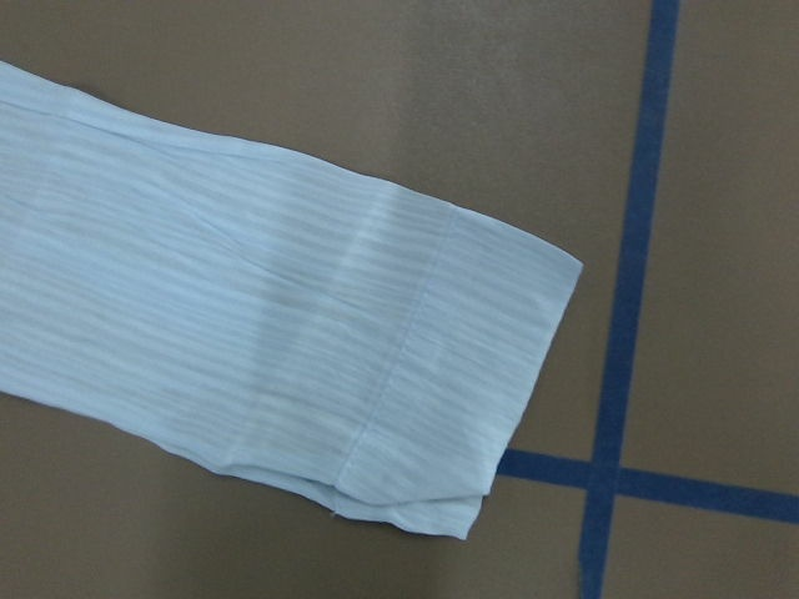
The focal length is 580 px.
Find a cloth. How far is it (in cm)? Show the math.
Location: (320, 331)
Edges: (190, 458), (294, 152)
Size in the image = sqrt((294 - 190)^2 + (458 - 152)^2) = 323 px
Real size: about 12.2 cm
Distance from the camera = focal length * real size / size in the image = 580 * 12.2 / 323 = 21.9 cm
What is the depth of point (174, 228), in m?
0.222
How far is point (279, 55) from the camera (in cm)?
22.4
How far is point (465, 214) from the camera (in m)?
0.216
